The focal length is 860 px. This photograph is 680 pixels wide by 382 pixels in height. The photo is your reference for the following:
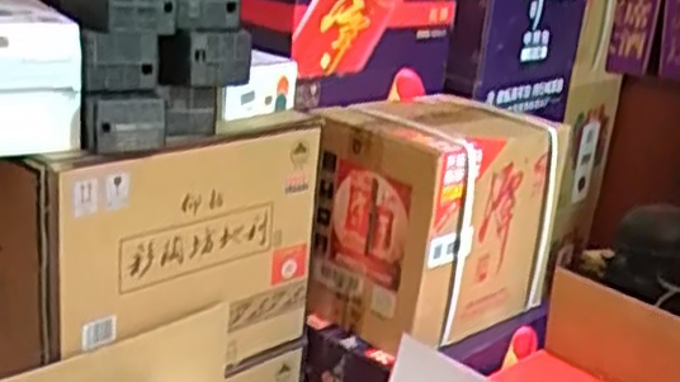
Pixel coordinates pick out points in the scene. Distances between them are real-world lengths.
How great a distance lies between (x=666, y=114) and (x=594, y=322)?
2.481ft

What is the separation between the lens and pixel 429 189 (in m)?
1.035

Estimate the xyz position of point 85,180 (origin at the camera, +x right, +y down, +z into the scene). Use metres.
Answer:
(-0.250, -0.010, 0.844)

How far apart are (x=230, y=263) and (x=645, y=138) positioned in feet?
3.693

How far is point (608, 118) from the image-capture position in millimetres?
1817

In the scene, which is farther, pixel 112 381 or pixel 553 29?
pixel 553 29

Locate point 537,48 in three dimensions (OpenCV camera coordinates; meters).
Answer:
(0.328, -0.236, 1.422)

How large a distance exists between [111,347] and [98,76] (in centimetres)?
28.6

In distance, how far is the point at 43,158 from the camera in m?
0.814

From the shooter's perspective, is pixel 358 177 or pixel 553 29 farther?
pixel 553 29

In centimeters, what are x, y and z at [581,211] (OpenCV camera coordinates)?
(52.9, 4.4, 186.7)

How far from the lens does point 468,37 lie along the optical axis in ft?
4.361

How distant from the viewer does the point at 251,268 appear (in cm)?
106.8

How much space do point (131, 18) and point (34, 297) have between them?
32.6 centimetres

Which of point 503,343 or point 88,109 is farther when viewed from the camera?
point 503,343

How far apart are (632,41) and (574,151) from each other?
0.259m

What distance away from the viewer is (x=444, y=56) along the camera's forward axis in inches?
52.11

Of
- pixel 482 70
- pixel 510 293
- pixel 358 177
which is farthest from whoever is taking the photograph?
pixel 482 70

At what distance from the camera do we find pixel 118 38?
81.8 centimetres

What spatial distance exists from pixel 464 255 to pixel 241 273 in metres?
0.292

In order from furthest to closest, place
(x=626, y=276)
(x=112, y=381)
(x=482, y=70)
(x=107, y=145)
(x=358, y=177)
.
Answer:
(x=626, y=276) → (x=482, y=70) → (x=358, y=177) → (x=112, y=381) → (x=107, y=145)

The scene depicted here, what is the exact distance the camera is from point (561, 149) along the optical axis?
1.229 metres

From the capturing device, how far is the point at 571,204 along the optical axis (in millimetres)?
1836
